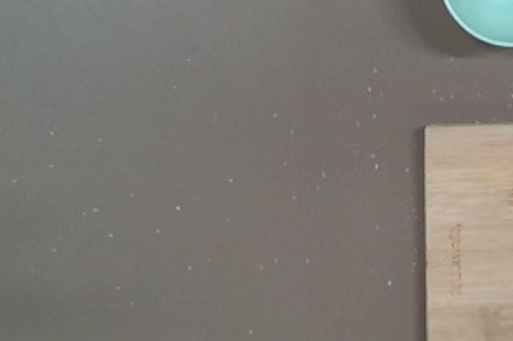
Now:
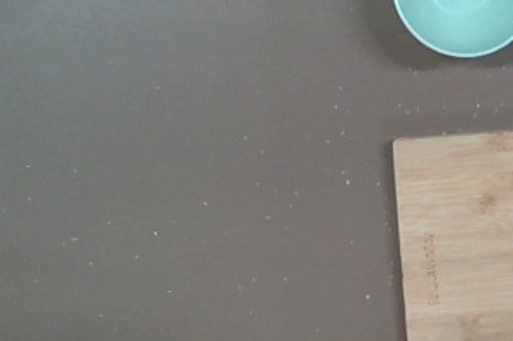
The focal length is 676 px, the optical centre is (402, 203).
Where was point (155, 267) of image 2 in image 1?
[176, 241]
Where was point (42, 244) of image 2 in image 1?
[63, 213]
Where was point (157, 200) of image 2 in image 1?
[182, 175]
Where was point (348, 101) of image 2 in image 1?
[382, 84]
